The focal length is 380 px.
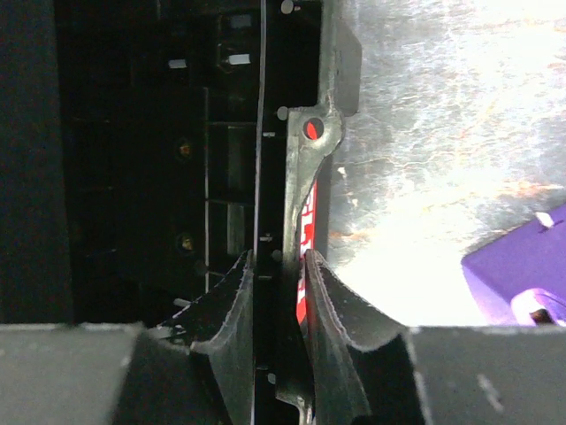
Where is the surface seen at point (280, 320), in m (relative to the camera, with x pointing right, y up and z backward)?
(-0.001, -0.038, -0.135)

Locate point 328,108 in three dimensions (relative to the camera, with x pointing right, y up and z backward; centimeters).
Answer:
(1.5, 3.5, -12.7)

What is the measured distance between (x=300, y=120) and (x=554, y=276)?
0.578 feet

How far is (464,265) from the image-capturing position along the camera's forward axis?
268 mm

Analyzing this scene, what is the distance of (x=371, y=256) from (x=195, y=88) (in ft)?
0.565

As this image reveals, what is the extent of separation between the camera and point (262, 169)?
0.134 m

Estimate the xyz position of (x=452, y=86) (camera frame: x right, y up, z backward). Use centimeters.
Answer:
(11.4, 8.5, -25.5)

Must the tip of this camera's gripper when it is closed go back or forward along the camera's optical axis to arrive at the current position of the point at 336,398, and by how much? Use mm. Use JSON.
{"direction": "back", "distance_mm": 78}

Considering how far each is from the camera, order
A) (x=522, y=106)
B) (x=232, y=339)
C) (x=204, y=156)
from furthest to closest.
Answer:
1. (x=522, y=106)
2. (x=204, y=156)
3. (x=232, y=339)

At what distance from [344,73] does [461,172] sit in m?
0.164

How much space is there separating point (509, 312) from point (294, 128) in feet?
0.577

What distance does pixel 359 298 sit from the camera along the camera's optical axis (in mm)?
94

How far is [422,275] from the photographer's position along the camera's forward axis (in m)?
0.282

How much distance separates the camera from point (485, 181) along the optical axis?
263 mm

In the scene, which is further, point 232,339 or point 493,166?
point 493,166

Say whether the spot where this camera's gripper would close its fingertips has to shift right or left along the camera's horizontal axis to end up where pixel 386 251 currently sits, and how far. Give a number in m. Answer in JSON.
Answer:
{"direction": "right", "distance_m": 0.077}

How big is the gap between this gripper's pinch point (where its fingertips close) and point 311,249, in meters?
0.014

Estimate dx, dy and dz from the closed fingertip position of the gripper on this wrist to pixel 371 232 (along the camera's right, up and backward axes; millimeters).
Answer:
(66, 3, -132)

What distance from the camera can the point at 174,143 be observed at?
0.201 m

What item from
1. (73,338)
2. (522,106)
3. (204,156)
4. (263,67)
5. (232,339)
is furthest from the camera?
(522,106)

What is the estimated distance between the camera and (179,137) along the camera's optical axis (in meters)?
0.199

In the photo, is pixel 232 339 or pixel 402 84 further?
pixel 402 84

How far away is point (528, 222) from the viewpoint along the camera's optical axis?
0.860 ft

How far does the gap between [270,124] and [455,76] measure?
181 mm

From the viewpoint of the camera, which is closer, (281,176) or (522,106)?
(281,176)

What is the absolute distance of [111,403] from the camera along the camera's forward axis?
0.035 m

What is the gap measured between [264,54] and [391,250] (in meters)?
0.194
